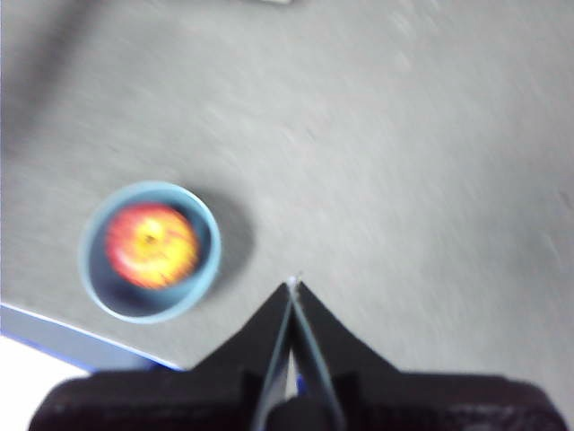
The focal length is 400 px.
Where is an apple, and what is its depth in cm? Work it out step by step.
Pixel: (152, 244)
Endpoints: (105, 246), (198, 246)
Size in pixels = 198 - 105 = 93 px
True size ≈ 7.7 cm
Depth = focal length * true size / size in pixels = 400 * 7.7 / 93 = 33.1 cm
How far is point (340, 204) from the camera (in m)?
0.404
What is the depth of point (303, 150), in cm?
42.7
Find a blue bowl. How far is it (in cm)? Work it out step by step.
Pixel: (134, 304)
Endpoints: (110, 312), (190, 192)
Size in pixels = sqrt((190 - 110)^2 + (312 - 192)^2) = 144 px
True size ≈ 12.1 cm
Depth = focal length * true size / size in pixels = 400 * 12.1 / 144 = 33.6 cm
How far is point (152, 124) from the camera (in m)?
0.454
